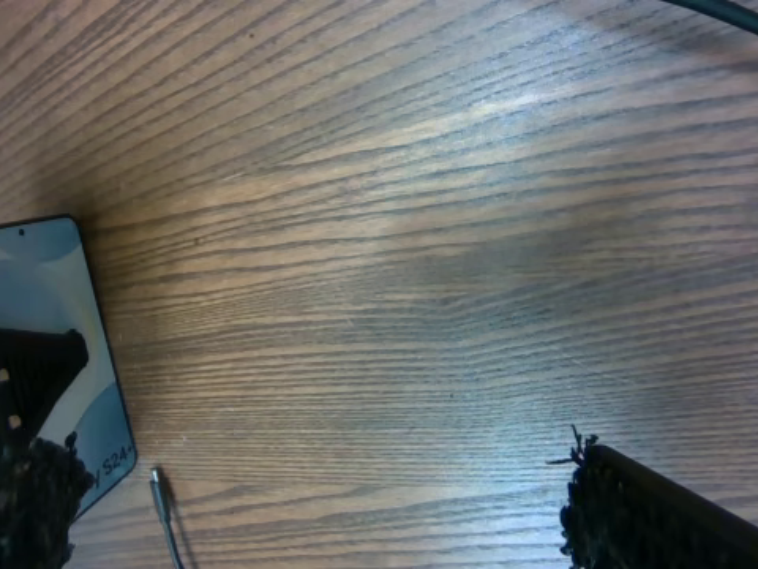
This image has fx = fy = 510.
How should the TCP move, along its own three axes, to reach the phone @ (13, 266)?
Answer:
14.8 cm to the left, 2.0 cm down, 14.5 cm forward.
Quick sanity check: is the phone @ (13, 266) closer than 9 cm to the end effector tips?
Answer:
Nope.
